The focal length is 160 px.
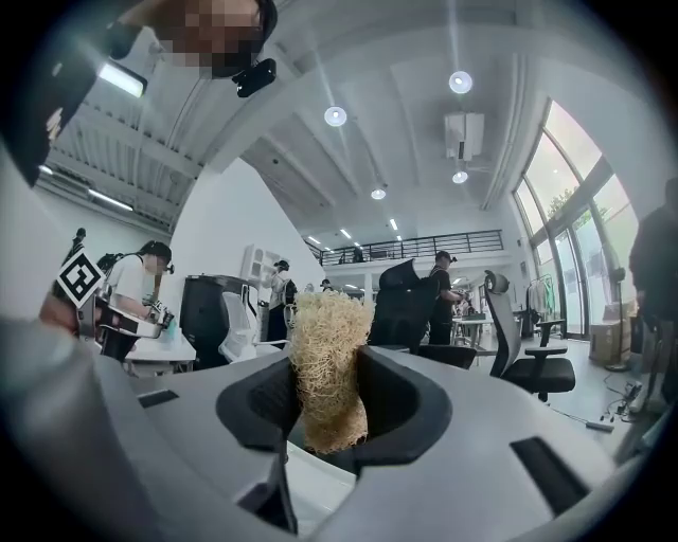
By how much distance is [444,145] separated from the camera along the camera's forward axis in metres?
3.226

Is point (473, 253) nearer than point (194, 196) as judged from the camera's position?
No

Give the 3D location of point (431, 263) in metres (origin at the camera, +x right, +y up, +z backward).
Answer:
(3.106, 0.134, -4.749)

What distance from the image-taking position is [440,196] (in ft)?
15.802

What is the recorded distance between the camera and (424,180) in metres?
4.564

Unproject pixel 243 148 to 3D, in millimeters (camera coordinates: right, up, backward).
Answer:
(-978, 1246, -1305)

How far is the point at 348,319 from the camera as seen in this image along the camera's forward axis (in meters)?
0.098

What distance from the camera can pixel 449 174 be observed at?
13.251 feet

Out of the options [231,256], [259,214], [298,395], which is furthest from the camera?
[259,214]

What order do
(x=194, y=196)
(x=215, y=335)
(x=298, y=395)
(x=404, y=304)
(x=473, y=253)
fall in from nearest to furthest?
(x=298, y=395) → (x=404, y=304) → (x=215, y=335) → (x=194, y=196) → (x=473, y=253)

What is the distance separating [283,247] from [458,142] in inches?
199.66

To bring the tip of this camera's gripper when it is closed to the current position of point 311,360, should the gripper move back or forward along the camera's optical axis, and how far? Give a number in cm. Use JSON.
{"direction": "back", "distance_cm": 2.0}

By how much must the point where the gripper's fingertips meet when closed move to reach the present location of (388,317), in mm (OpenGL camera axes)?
(320, -248, -806)

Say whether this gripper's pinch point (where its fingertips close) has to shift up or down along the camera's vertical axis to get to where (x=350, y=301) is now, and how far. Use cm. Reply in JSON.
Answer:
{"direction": "up", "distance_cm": 3.1}

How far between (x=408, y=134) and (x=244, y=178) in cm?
412.6

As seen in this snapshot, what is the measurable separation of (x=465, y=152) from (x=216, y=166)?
208.36 inches

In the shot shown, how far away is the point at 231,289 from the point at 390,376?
1.660m

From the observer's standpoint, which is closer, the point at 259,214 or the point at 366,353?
the point at 366,353

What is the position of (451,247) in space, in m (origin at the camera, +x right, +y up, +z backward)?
(3.829, 0.664, -4.603)

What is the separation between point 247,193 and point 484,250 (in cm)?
669.3

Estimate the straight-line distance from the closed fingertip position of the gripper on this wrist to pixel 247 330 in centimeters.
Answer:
113.7

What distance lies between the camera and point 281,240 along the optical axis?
11.745 feet

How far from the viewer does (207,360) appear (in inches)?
39.05

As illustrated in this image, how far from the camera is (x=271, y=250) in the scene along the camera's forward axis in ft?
10.741

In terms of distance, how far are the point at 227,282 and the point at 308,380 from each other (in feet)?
5.282

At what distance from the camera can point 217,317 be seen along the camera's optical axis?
1.181 metres

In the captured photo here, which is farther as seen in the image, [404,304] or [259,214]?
[259,214]
